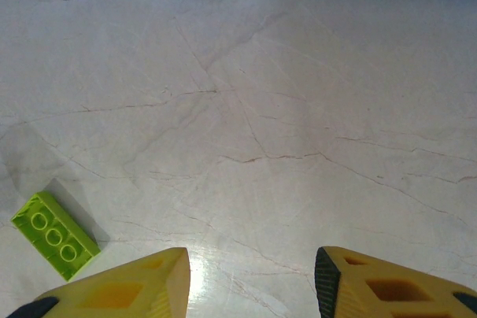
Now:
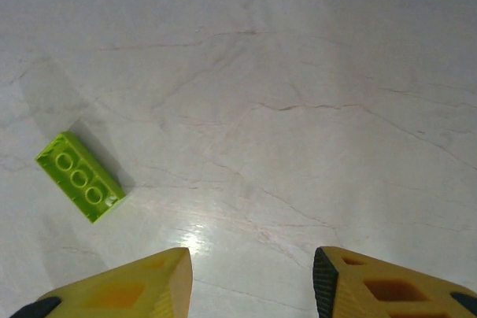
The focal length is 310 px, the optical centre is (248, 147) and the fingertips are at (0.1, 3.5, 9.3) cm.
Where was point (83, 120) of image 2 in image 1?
[59, 178]
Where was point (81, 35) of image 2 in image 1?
[55, 99]
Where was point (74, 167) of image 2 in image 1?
[49, 226]
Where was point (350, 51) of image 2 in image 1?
[307, 104]
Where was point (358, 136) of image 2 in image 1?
[321, 184]
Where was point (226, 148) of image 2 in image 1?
[196, 200]
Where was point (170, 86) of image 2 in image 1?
[140, 144]
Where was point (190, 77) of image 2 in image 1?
[159, 135]
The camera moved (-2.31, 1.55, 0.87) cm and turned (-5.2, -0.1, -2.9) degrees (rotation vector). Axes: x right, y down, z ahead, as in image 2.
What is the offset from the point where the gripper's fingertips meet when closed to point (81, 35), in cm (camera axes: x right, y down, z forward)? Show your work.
In image 1: (55, 99)
Lens distortion: small
Corrected for the turn = (55, 99) rotated by (5.2, 0.1, 2.9) degrees = (55, 60)
Shift in x = 55 − 81 = -26 px
Pixels from centre = 55 − 248 = -193 px
Depth = (focal length × move right − pixels from centre × move ahead) ÷ shift = (310 × (-2.31) − (-193) × 0.87) ÷ (-26) = (-716.1 − (-167.91)) ÷ (-26) = -548.19 ÷ (-26) = 21.1 cm
Right of the camera ≈ -11.5 cm
Down from the camera ≈ -7.7 cm
Offset = (right, down, depth) − fingertips = (-11.5, -7.7, 21.1) − (0.1, 3.5, 9.3) = (-11.6, -11.2, 11.8) cm
Between the fingers? no
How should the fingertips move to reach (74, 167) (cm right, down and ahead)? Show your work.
In image 1: (49, 226)
Lens distortion: small
Corrected for the turn = (49, 226) rotated by (5.2, 0.1, 2.9) degrees = (50, 187)
Shift in x = 50 − 74 = -24 px
Pixels from centre = 50 − 248 = -198 px
Depth = (focal length × move right − pixels from centre × move ahead) ÷ shift = (310 × (-2.31) − (-198) × 0.87) ÷ (-24) = (-716.1 − (-172.26)) ÷ (-24) = -543.84 ÷ (-24) = 22.7 cm
Right of the camera = (x − centre x) × depth ÷ focal length = (74 − 248) × 22.7 ÷ 310 = -12.7 cm
Down from the camera = (y − centre y) × depth ÷ focal length = (167 − 147) × 22.7 ÷ 310 = 1.5 cm
Offset = (right, down, depth) − fingertips = (-12.7, 1.5, 22.7) − (0.1, 3.5, 9.3) = (-12.8, -2.0, 13.4) cm
Between the fingers? no
